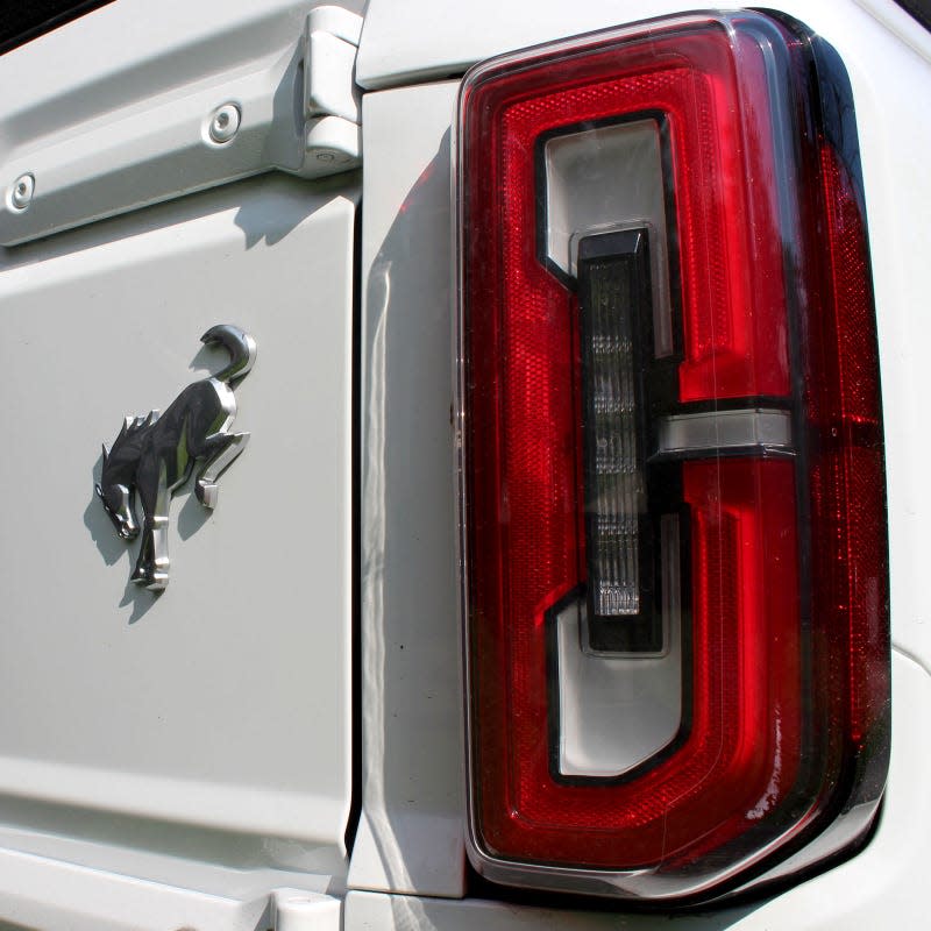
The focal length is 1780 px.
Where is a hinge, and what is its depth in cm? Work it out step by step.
Position in the image: (332, 90)
Edge pixels: (331, 7), (332, 172)
Size in pixels = √((332 − 331)² + (172 − 7)²) = 165 px
Actual size ≈ 7.4 cm
Depth = focal length × actual size ÷ size in pixels = 1780 × 7.4 ÷ 165 = 79.8 cm
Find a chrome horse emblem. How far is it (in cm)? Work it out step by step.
Position in the image: (173, 456)
Edge pixels: (132, 577), (241, 331)
Size in pixels = √((241 − 132)² + (577 − 331)²) = 269 px
Actual size ≈ 12.6 cm
Depth = focal length × actual size ÷ size in pixels = 1780 × 12.6 ÷ 269 = 83.4 cm
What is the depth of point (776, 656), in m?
0.66
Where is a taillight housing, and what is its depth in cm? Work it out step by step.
Position in the image: (667, 460)
Edge pixels: (667, 20), (681, 900)
Size in pixels = √((681 − 667)² + (900 − 20)²) = 880 px
Actual size ≈ 34.0 cm
Depth = focal length × actual size ÷ size in pixels = 1780 × 34.0 ÷ 880 = 68.8 cm
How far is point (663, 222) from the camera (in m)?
0.70
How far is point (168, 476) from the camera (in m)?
0.83
